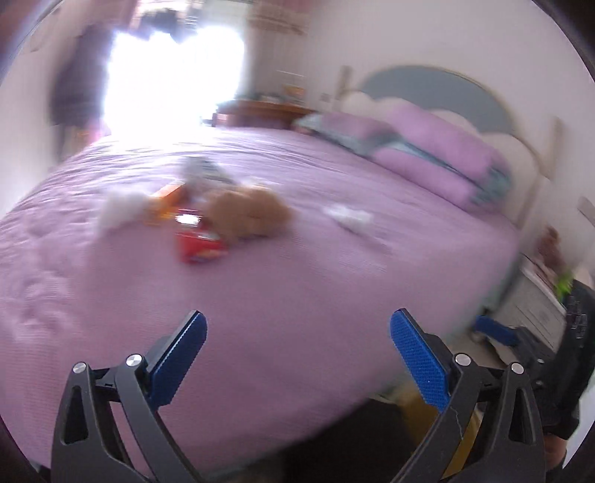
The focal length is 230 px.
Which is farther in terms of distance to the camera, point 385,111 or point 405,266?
point 385,111

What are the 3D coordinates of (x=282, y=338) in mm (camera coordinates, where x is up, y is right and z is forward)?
(-80, -15, 193)

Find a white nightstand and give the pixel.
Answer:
(539, 296)

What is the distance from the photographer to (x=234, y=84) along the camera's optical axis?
1.959 meters

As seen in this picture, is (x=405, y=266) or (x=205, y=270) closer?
(x=205, y=270)

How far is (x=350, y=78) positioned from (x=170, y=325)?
7.301 feet

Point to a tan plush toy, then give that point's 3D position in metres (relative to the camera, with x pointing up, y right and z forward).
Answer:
[247,211], at (0.048, -0.067, 0.291)

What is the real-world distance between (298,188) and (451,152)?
658 millimetres

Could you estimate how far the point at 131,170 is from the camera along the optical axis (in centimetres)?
45.8

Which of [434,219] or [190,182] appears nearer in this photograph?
[190,182]

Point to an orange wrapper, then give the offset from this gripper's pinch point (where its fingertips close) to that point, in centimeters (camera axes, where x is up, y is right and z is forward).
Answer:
(165, 202), offset (10.5, -20.2, 17.1)

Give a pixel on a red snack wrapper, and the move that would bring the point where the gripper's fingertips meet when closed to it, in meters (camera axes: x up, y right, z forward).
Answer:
[200, 247], offset (0.036, -0.109, 0.109)

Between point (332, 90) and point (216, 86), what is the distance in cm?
132.1

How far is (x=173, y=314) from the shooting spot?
0.180m

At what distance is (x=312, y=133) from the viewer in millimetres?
1507

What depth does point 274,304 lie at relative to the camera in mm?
222

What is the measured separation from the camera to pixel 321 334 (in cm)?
20.6

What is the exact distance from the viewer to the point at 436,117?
2.516ft

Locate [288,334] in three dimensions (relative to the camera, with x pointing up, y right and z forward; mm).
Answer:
(-78, -9, 198)

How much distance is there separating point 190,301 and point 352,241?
0.839ft

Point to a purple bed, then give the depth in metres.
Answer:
(298,296), 0.237 metres

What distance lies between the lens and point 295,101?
2283 millimetres
